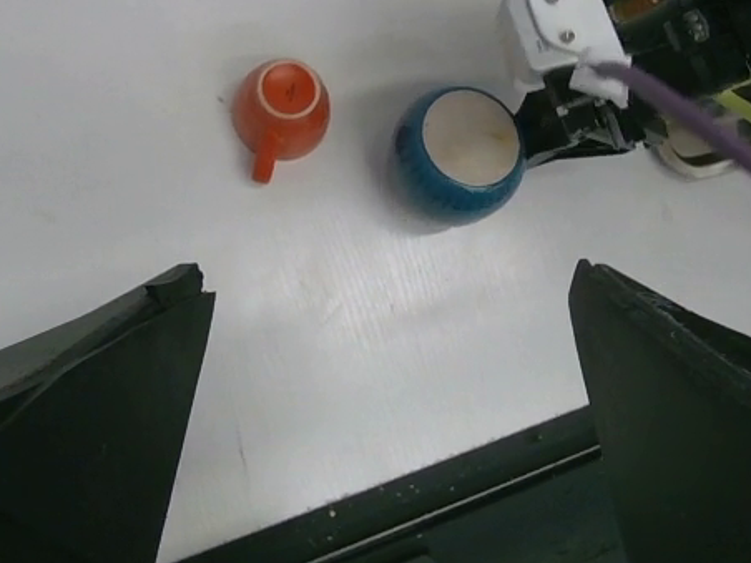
The gripper backs away from the small orange mug at [279, 112] by moving to the right.
compared to the small orange mug at [279, 112], the blue mug at [459, 153] is more to the right in this shot.
